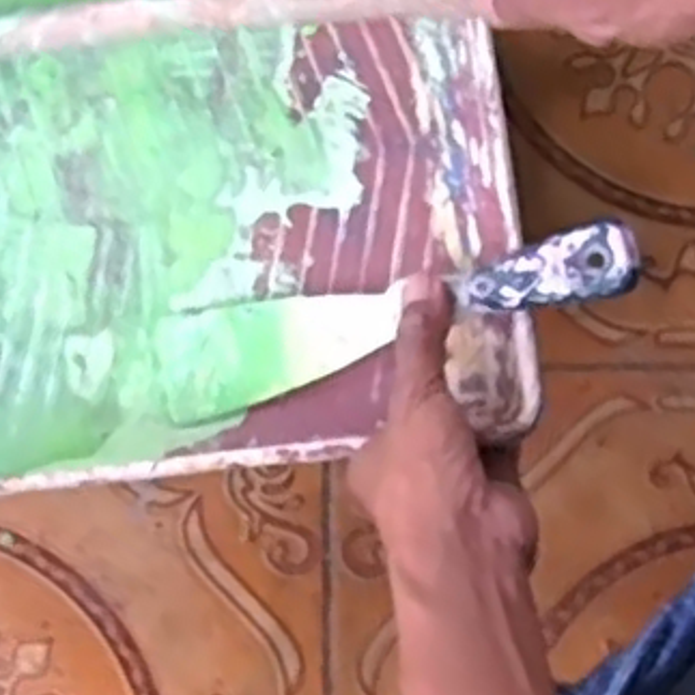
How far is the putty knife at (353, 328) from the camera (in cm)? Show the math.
Opposite edges: (163, 376), (640, 271)
Actual size across the line of sight ≈ 20.3 cm
Apparent size = √((640 − 163)² + (376 − 271)²) = 488 px
Focal length ≈ 1210 px
Depth = focal length × actual size ÷ apparent size = 1210 × 20.3 ÷ 488 = 50.3 cm
